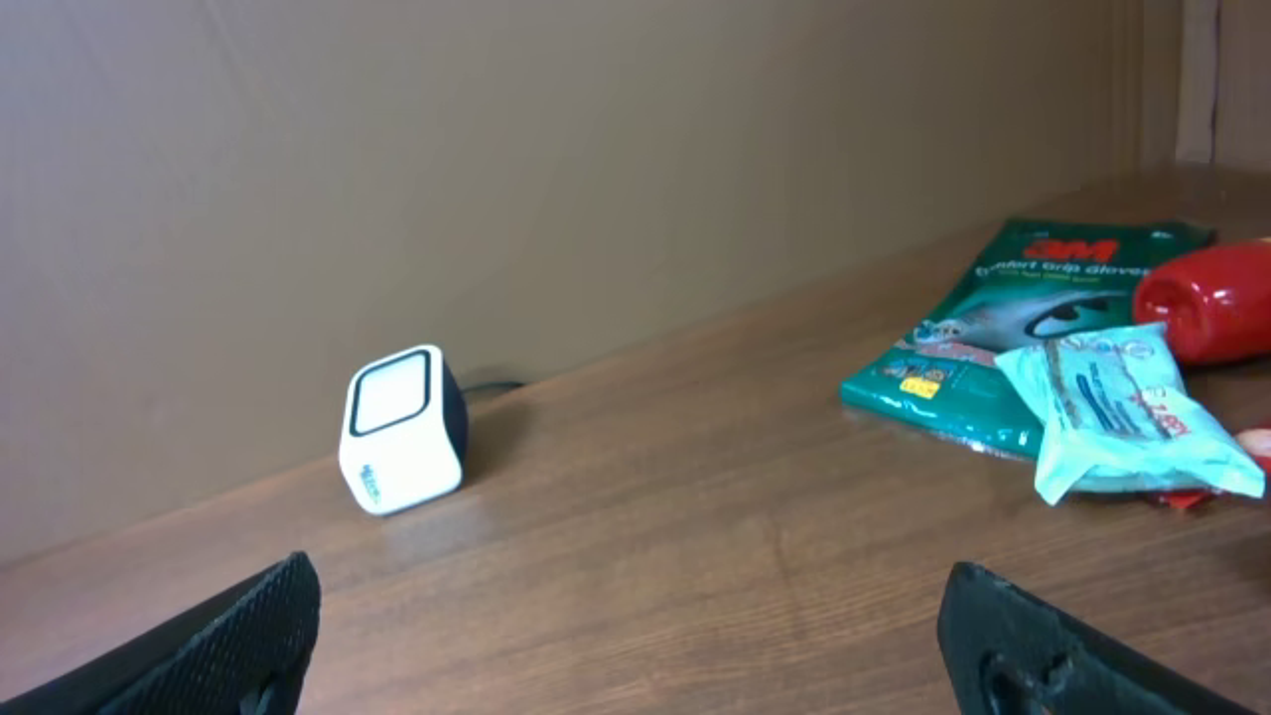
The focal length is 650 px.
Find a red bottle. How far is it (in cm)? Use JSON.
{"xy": [1206, 290], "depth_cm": 33.0}
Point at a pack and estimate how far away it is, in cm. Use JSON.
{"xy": [1043, 288], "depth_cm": 45.5}
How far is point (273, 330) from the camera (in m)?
0.606
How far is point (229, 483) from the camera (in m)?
0.670
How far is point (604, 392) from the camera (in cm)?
57.8
